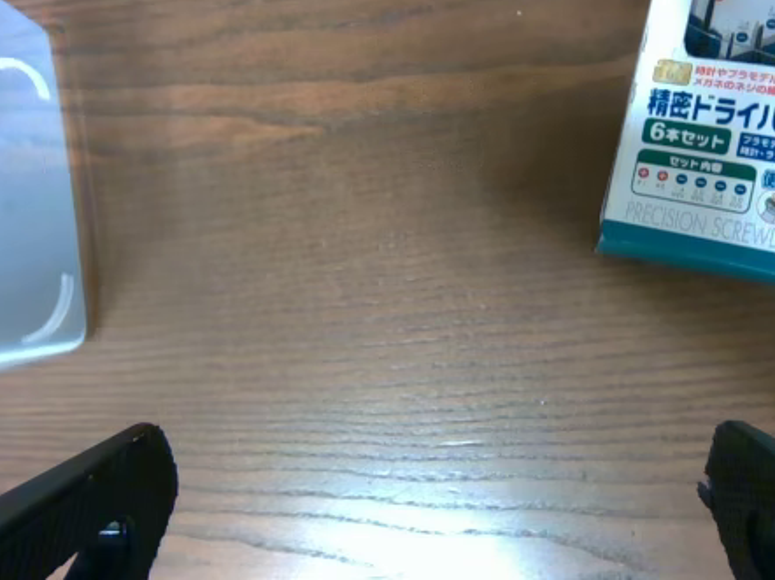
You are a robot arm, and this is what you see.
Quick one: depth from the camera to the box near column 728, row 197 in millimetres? Approx. 191 mm
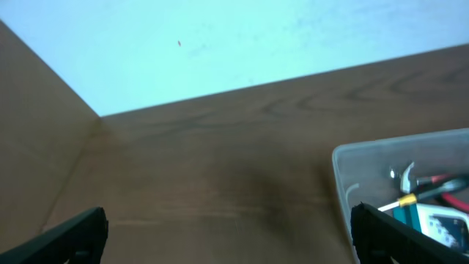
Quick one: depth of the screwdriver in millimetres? Approx. 337 mm
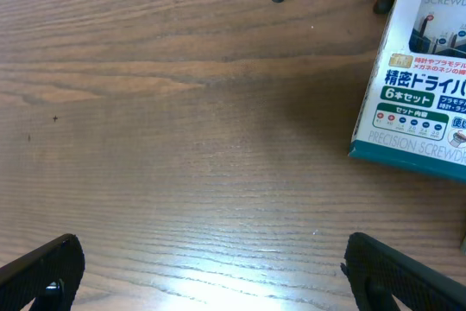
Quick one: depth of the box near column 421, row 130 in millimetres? Approx. 171 mm
